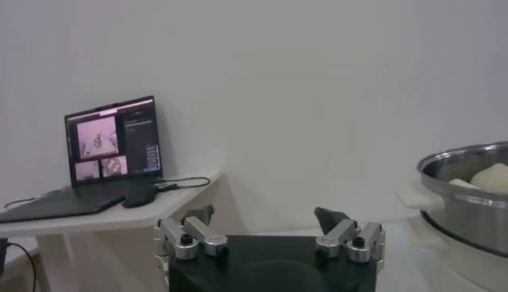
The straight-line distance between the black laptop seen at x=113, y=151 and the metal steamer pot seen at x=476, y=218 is 34.9 inches.
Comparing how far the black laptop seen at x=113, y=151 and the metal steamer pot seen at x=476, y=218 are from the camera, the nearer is the metal steamer pot.
